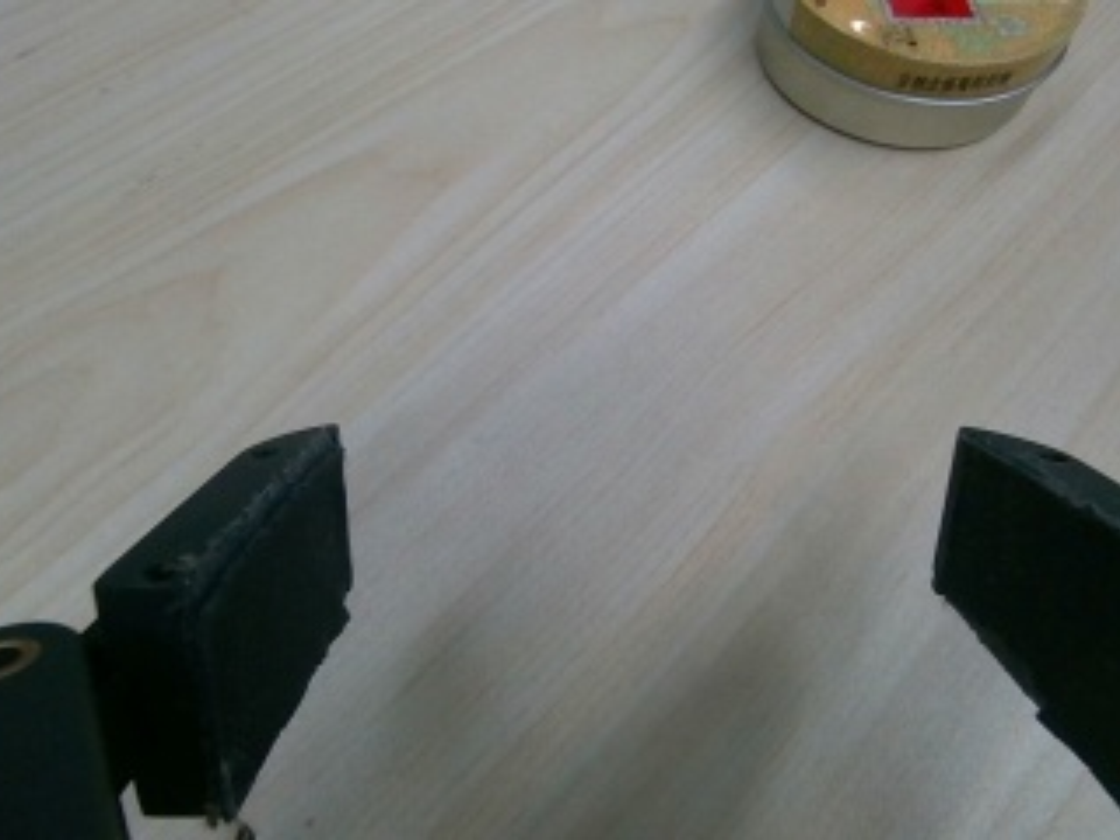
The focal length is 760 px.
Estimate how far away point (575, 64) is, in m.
0.19
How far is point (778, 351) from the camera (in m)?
0.15
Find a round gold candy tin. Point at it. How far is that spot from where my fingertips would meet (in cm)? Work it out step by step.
Where the fingertips would meet: at (646, 463), depth ≈ 11.2 cm
Round gold candy tin: at (915, 75), depth ≈ 15.8 cm
Ahead = object depth - fingertip depth = 15.8 - 11.2 = 4.6 cm
Right of the fingertips ≈ 6.1 cm
Down from the fingertips ≈ -7.9 cm
Distance = sqrt(ahead^2 + right^2 + down^2) = sqrt(4.6^2 + 6.1^2 + (-7.9)^2) = 11.0 cm
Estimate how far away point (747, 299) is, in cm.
15.5
